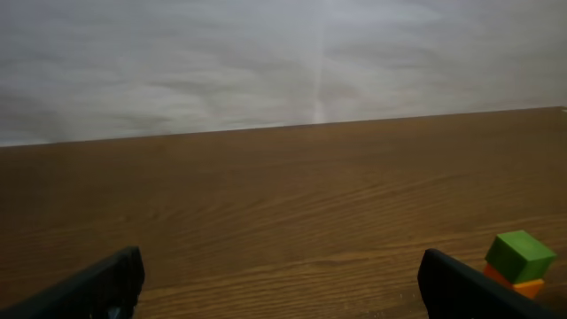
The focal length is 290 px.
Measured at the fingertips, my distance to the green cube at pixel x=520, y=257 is 220 millimetres.
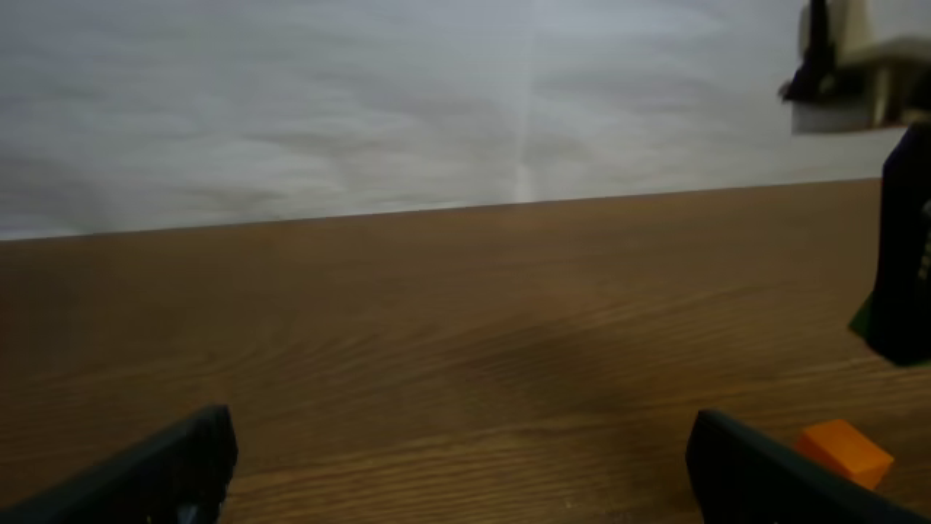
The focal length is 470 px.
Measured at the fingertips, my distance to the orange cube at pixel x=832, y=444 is 230 millimetres.
